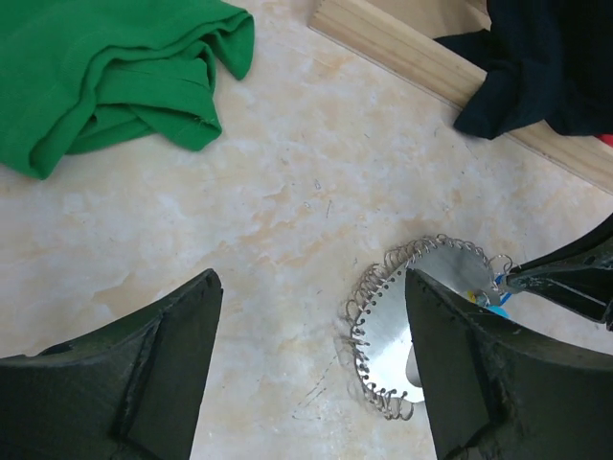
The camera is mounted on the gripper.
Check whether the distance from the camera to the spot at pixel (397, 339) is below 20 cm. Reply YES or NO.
NO.
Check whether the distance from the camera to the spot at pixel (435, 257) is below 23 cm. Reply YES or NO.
NO.
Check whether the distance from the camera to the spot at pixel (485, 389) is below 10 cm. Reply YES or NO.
YES.
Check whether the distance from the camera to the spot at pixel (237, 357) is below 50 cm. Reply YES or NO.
YES.
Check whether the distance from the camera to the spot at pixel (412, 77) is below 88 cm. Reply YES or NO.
YES.
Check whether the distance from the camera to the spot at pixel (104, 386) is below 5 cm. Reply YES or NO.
NO.
